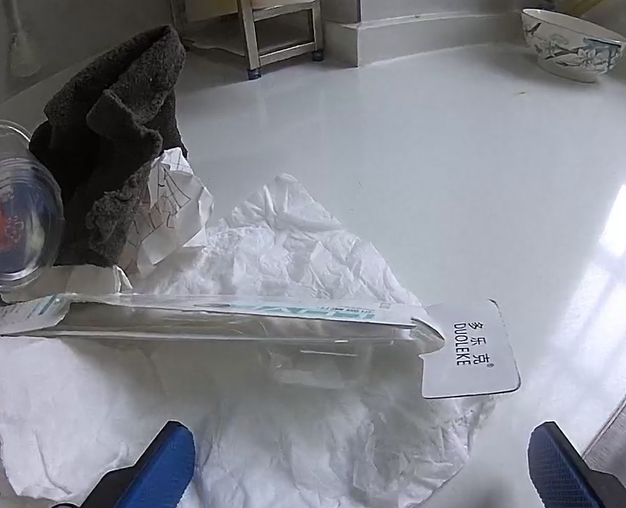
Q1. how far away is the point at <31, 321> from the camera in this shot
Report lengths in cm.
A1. It's roughly 11.5 cm from the lens.

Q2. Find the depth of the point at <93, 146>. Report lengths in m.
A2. The depth is 0.144 m.

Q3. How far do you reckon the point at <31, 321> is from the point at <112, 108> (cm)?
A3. Approximately 7.4 cm.

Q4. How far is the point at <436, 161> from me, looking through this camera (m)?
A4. Looks like 0.238 m.

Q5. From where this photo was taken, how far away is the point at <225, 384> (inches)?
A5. Somewhere near 4.7 in.

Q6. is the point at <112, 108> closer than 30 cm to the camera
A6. Yep

